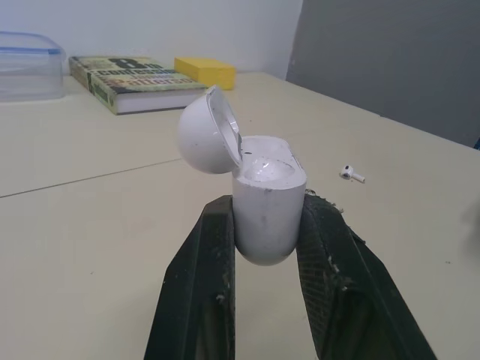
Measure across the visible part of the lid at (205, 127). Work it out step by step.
Actual size ≈ 2.0 cm
Endpoints: (196, 99), (220, 173)
Apparent size = √((220 - 196)² + (173 - 99)²) = 78 px
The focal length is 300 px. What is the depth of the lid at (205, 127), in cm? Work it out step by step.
Depth = focal length × actual size / apparent size = 300 × 2.0 / 78 = 7.7 cm
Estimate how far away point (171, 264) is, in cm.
6.7
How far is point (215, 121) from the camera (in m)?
0.07
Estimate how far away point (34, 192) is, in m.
0.25
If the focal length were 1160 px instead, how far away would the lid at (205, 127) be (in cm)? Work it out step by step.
Depth = focal length × actual size / apparent size = 1160 × 2.0 / 78 = 29.7 cm
